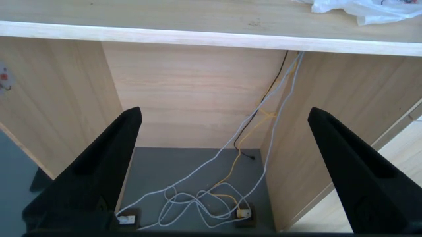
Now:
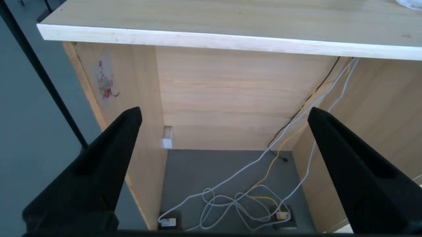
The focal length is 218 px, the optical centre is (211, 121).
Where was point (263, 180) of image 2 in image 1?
[227, 178]
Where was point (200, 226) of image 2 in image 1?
[158, 223]
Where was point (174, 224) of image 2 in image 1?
[132, 221]
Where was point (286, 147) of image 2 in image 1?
[251, 144]
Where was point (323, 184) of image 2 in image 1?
[280, 181]
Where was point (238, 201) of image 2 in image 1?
[199, 199]
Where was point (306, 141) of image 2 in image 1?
[269, 138]
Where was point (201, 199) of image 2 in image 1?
[162, 197]
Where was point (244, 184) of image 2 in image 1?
[208, 181]
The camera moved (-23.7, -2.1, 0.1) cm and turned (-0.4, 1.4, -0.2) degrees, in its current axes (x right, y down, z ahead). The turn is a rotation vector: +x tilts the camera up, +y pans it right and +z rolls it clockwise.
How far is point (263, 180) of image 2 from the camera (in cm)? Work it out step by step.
Match in image 1: (227, 178)
Lens distortion: small
With the camera's turn undone = (227, 178) rotated by (0.4, -1.4, 0.2) degrees = (221, 176)
Disparity in x = 221 - 263 = -42 px
Pixels from centre = 221 - 211 = 10 px
Depth = (focal length * move right - pixels from centre * move ahead) / disparity = (218 * (-23.7) - 10 * 0.1) / (-42) = (-5166.6 - 1) / (-42) = -5167.6 / (-42) = 123.0 cm
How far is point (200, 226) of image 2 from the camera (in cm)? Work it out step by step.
Match in image 1: (158, 223)
Lens distortion: small
With the camera's turn undone = (158, 223) rotated by (0.4, -1.4, 0.2) degrees = (152, 222)
Disparity in x = 152 - 200 = -48 px
Pixels from centre = 152 - 211 = -59 px
Depth = (focal length * move right - pixels from centre * move ahead) / disparity = (218 * (-23.7) - (-59) * 0.1) / (-48) = (-5166.6 - (-5.9)) / (-48) = -5160.7 / (-48) = 107.5 cm
